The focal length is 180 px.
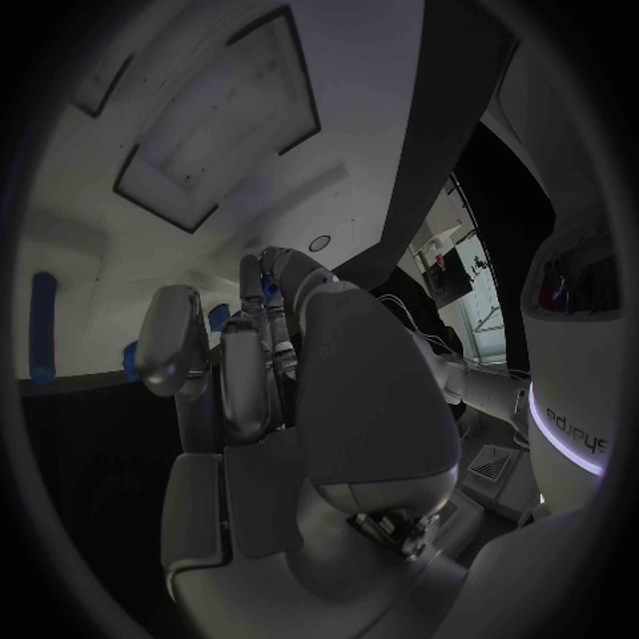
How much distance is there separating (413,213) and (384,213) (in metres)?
0.073

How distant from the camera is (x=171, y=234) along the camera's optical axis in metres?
0.076

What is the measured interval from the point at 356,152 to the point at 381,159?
0.085 feet

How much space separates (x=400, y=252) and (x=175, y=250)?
0.402 m

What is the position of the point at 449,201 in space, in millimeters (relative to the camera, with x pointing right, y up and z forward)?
(1211, 844, 1211)

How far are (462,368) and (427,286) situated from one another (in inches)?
54.66

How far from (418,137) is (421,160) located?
0.030 metres

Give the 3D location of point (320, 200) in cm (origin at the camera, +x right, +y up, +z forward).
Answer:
(0.4, 6.4, 11.0)

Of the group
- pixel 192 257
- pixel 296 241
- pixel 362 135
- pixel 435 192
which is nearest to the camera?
pixel 362 135

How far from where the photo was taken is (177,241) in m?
0.083

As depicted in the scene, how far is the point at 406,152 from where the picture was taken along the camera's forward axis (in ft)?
0.337

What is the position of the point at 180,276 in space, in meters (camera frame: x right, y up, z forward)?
(-0.097, 0.025, 0.107)

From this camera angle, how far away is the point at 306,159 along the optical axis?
0.268 ft

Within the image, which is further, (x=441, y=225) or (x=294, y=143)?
(x=441, y=225)

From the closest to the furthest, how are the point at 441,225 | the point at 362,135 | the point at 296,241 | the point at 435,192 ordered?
the point at 362,135 < the point at 296,241 < the point at 435,192 < the point at 441,225

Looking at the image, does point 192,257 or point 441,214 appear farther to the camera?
point 441,214

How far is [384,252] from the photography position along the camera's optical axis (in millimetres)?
305

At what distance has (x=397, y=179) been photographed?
0.129 meters

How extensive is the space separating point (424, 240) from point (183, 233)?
1631mm

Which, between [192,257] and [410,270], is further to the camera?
[410,270]

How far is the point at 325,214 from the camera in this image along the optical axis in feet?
0.416

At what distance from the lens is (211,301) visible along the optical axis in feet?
0.500

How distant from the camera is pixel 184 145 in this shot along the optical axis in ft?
0.149
